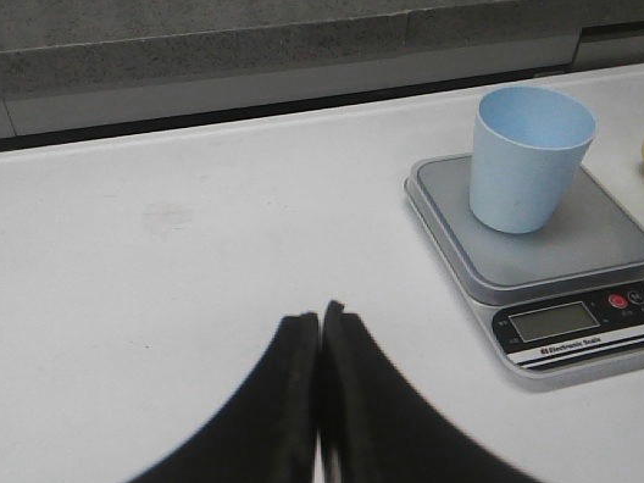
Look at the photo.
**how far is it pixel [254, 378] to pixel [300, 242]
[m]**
I'd say 0.38 m.

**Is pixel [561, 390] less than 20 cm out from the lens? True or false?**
false

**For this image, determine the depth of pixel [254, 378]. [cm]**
Close to 9 cm.

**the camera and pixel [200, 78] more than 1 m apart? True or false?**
false

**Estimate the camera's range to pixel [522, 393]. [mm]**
That's 376 mm.

